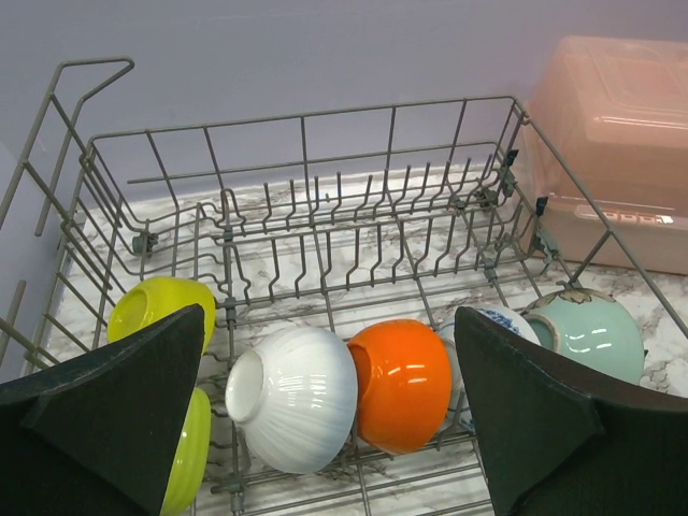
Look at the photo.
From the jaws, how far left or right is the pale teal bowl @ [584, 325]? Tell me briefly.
Should be 20.5 centimeters right.
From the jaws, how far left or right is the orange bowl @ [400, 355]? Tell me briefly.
Should be 4.9 centimeters right.
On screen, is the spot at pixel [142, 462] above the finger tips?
No.
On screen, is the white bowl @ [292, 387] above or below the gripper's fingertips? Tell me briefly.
In the picture, the white bowl @ [292, 387] is below the gripper's fingertips.
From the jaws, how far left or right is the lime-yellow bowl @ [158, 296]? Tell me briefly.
Should be 16.2 centimeters left.
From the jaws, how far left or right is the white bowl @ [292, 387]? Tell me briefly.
Should be 3.3 centimeters left.
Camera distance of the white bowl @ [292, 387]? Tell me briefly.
About 30.4 centimeters.
